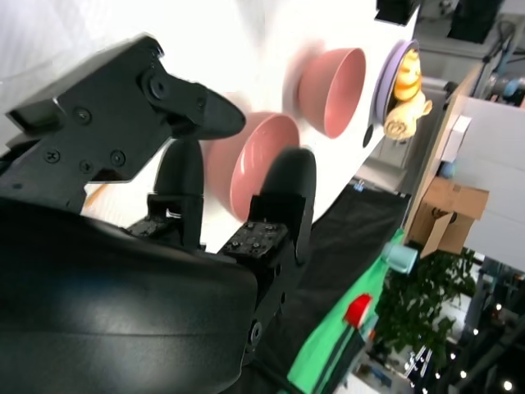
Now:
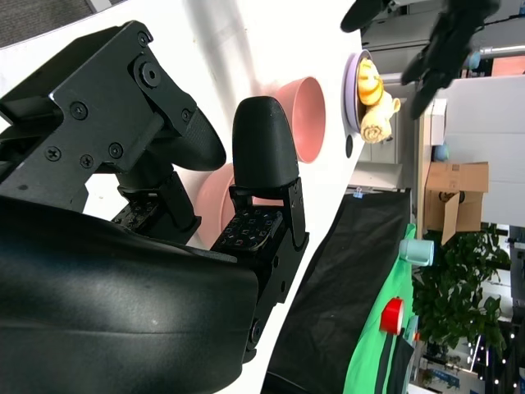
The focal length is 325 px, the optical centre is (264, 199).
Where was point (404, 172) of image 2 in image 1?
[407, 179]
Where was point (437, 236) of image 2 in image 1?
[419, 249]
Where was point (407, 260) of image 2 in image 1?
[387, 262]
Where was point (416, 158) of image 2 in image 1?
[422, 168]
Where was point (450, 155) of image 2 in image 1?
[456, 175]
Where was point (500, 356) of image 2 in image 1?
[436, 371]
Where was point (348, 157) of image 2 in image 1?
[363, 146]
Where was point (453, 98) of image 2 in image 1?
[476, 119]
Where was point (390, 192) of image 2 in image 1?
[389, 193]
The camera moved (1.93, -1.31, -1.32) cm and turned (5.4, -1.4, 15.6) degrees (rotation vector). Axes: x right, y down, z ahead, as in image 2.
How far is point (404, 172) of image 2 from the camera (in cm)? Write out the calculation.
In image 1: (407, 179)
Lens distortion: small
Without the rotation = (407, 179) rotated by (-5.4, 1.4, -15.6) degrees = (409, 170)
Parallax in x = 409 − 404 = 5 px, too small to triangulate
Depth by eye ≈ 181.7 cm
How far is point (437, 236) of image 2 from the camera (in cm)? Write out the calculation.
In image 1: (419, 249)
Lens distortion: small
Without the rotation = (419, 249) rotated by (-5.4, 1.4, -15.6) degrees = (443, 235)
Parallax in x = 443 − 437 = 6 px, too small to triangulate
Depth by eye ≈ 218.9 cm
